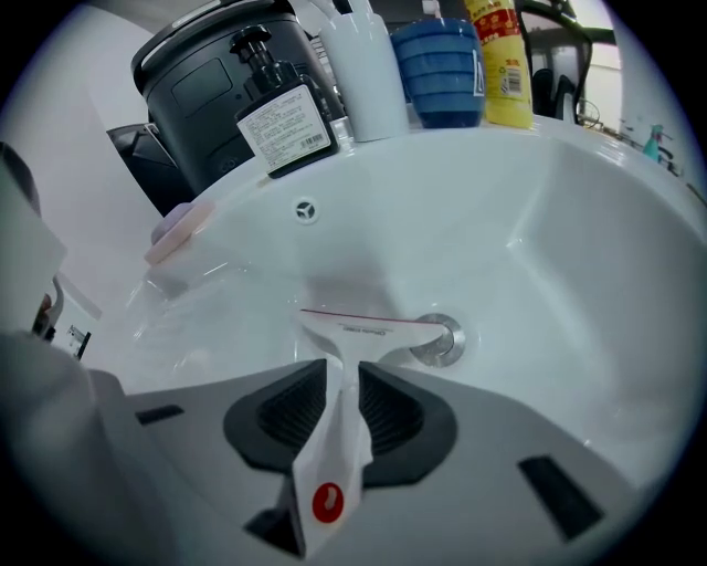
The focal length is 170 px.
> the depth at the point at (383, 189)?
130 mm
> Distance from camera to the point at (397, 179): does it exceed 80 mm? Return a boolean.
True
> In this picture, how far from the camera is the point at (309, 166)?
119 mm
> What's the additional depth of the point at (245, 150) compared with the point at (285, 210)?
200 mm
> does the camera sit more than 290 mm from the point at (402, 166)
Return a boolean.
False
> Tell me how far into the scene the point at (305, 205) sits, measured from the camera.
138 mm
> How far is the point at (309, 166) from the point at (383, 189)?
65 mm
